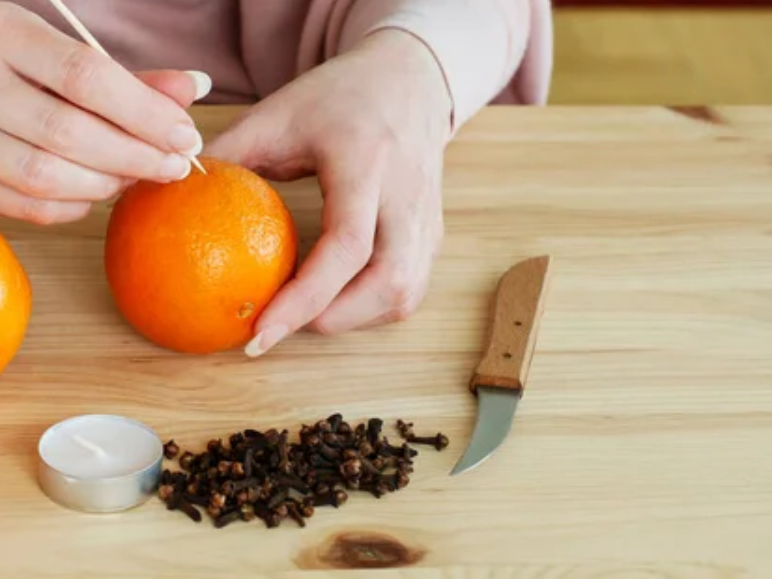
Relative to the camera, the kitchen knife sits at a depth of 73.0 centimeters.
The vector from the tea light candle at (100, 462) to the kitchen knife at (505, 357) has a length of 15.3 centimeters.
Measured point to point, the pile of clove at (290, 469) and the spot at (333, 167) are 14.4 centimeters apart.
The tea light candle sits 67.1 centimeters from the camera.
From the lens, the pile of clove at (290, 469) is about 67.3 centimeters away.
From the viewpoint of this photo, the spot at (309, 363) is 74.1 centimeters away.
